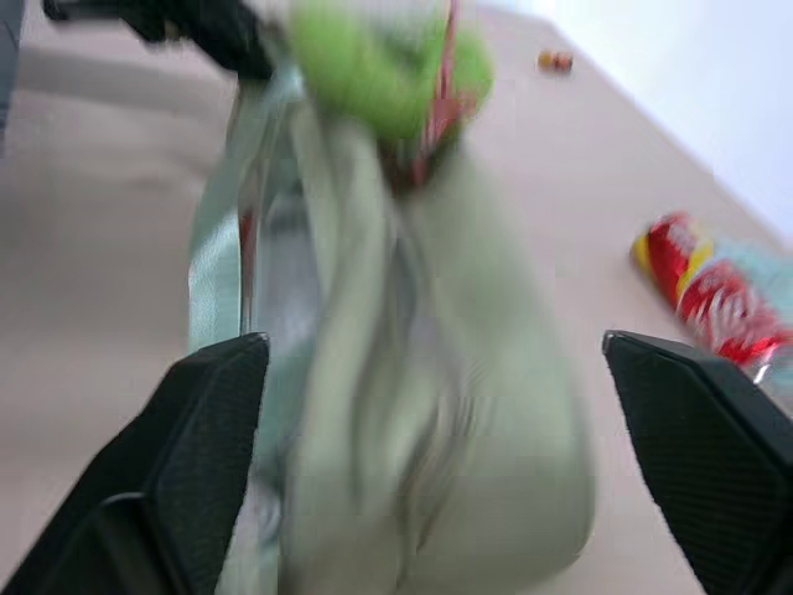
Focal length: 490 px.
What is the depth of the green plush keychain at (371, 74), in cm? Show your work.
Real span ≈ 6.0 cm
Edge pixels: (300, 65), (488, 89)
Apparent span = √((488 − 300)² + (89 − 65)²) = 190 px
Depth = focal length × real span / apparent span = 490 × 6.0 / 190 = 15.5 cm
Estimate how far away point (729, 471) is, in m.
0.066
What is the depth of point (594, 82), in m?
0.733
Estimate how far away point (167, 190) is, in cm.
32.6
